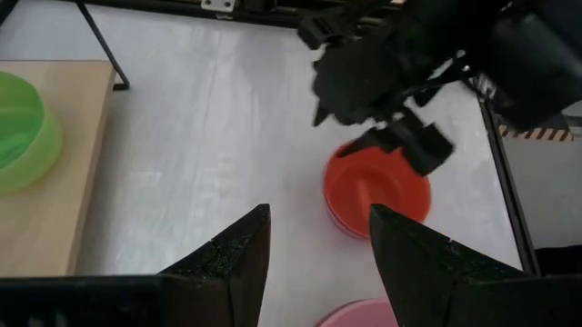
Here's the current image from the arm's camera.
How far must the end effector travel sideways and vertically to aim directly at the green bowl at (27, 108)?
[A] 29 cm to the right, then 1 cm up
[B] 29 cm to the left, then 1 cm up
[B] 29 cm to the left, then 1 cm up

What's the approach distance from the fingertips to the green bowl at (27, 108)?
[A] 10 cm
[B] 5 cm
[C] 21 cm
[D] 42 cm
[C] 21 cm

